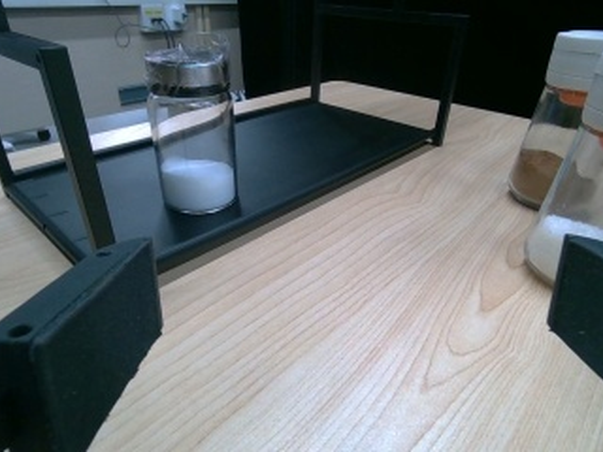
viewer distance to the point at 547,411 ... 20.1 cm
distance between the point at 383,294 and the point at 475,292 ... 6.5 cm
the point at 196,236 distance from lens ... 32.8 cm
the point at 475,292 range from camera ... 27.9 cm
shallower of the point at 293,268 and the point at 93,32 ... the point at 293,268
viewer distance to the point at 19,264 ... 29.8 cm
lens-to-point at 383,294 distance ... 27.6 cm
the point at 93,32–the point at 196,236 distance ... 144.6 cm
